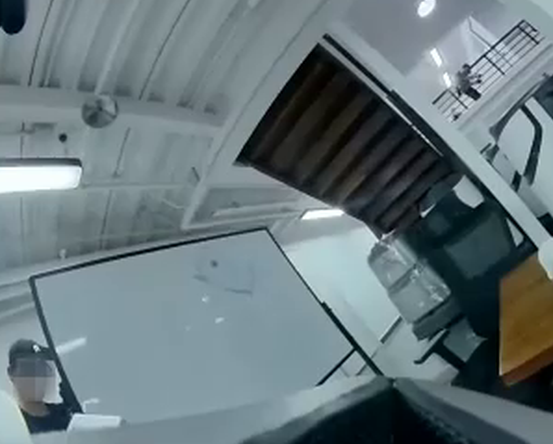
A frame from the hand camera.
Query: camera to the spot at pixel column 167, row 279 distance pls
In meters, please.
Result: 1.237 meters.
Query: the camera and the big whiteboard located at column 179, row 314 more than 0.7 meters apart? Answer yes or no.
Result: Yes.
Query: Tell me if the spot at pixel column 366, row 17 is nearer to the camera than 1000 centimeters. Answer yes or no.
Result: Yes.
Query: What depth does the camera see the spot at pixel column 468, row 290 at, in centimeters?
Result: 107.0 centimeters.
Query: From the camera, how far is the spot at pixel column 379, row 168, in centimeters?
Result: 293.0 centimeters.
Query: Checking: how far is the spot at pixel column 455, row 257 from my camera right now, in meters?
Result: 1.124 meters.
